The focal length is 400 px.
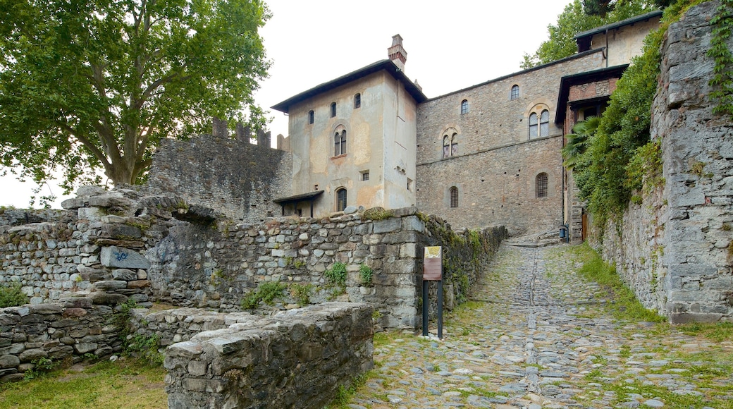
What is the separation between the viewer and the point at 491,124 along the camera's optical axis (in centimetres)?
2847

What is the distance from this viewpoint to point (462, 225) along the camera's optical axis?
28578 millimetres

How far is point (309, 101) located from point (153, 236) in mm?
24138

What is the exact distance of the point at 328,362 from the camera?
411cm

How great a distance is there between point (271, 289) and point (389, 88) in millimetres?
21538

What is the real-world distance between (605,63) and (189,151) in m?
25.0

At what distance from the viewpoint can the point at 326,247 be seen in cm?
799

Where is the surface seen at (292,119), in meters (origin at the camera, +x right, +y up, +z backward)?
(-5.94, 6.78, -31.58)

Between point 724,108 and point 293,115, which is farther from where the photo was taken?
point 293,115

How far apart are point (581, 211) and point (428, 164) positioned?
13441mm

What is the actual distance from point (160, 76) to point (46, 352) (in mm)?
20327

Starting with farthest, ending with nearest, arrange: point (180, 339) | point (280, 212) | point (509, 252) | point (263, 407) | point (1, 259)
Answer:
point (280, 212) → point (509, 252) → point (1, 259) → point (180, 339) → point (263, 407)

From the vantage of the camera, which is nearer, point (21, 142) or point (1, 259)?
point (1, 259)

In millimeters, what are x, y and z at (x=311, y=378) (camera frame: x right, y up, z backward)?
(-529, -1662, -3783)

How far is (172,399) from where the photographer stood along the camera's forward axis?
9.68 ft

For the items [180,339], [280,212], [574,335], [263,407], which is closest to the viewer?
[263,407]

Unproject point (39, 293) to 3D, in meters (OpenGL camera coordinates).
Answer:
(-6.54, -1.78, -7.91)

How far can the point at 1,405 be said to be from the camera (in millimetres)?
4527

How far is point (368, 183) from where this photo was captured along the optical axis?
87.7 feet

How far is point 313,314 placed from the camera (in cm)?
430

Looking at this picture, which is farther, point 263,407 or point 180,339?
point 180,339

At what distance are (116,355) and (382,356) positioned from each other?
432 centimetres

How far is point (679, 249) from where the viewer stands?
6602 mm
